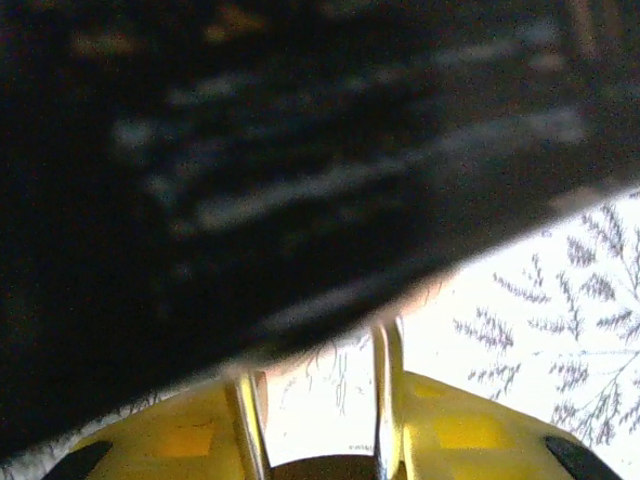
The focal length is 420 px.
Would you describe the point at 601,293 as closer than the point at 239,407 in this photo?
No

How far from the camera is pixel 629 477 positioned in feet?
0.524

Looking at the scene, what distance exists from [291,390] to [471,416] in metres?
0.053

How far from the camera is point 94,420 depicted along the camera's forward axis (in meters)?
0.102

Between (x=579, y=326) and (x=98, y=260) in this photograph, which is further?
(x=579, y=326)

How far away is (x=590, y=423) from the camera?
150 mm

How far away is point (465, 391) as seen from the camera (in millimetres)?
79

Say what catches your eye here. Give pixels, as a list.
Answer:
- dark blue painted box (240, 140)

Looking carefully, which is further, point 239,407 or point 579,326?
point 579,326

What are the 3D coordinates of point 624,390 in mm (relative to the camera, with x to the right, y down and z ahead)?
(113, 56, 155)

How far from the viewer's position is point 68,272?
97 millimetres

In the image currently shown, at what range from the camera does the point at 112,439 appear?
6.6cm

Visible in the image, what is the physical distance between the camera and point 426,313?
12.3cm

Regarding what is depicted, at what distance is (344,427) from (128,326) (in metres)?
0.064

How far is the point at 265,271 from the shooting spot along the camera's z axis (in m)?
0.110

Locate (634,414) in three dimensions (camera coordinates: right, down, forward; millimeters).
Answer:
(118, 66, 158)

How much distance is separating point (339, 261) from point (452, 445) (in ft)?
0.186

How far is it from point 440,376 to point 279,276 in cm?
5.8
